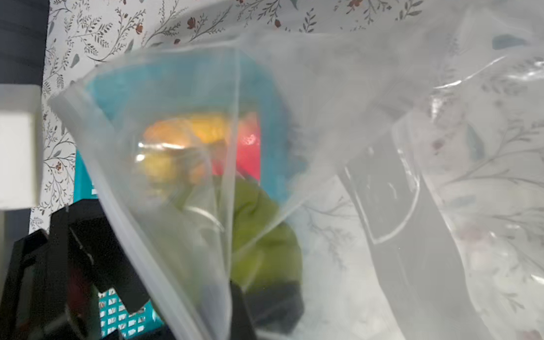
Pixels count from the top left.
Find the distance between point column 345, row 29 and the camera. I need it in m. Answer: Roughly 0.331 m.
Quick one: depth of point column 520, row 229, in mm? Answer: That's 286 mm.
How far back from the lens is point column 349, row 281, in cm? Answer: That's 32.5 cm.
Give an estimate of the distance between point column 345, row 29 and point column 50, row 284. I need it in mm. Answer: Just about 315 mm.
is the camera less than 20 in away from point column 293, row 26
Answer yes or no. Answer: Yes
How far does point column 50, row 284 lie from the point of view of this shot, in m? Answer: Its depth is about 0.115 m.
